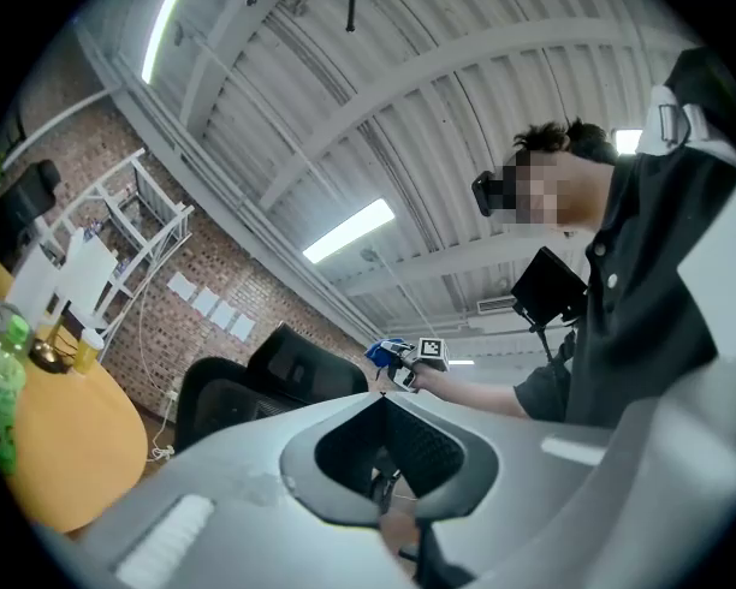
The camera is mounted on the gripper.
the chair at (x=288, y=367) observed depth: 36 centimeters
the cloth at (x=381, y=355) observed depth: 53 centimeters
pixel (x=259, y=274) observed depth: 235 centimeters
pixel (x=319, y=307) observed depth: 298 centimeters
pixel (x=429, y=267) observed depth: 206 centimeters
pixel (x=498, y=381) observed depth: 307 centimeters
